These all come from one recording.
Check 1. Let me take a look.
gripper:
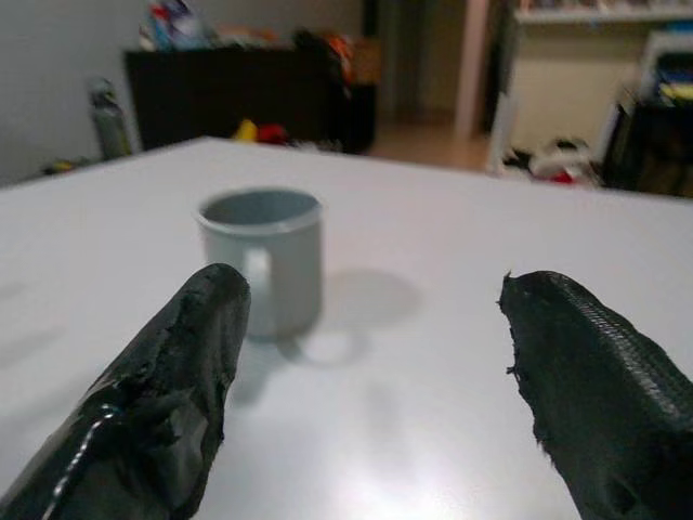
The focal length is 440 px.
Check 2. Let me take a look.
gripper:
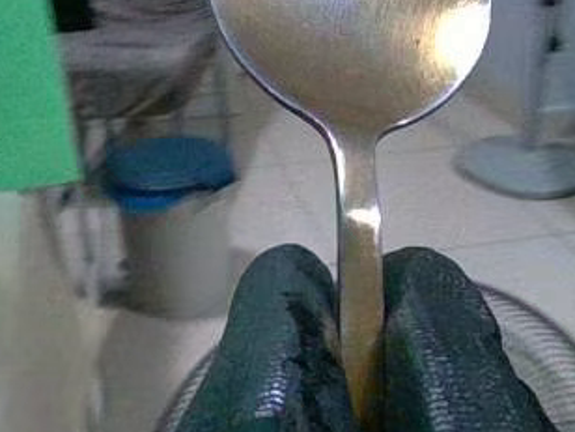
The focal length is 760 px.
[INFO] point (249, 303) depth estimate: 8.5 centimeters.
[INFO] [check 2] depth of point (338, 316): 8.8 centimeters.
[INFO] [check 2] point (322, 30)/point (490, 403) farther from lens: Point (322, 30).
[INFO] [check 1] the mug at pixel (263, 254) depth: 24.6 centimeters.
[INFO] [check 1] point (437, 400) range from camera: 24.0 centimeters.
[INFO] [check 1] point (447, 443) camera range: 21.5 centimeters.
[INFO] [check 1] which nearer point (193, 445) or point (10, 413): Point (193, 445).
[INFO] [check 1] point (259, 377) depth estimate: 25.6 centimeters.
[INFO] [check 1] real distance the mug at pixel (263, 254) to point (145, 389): 18.8 centimeters.
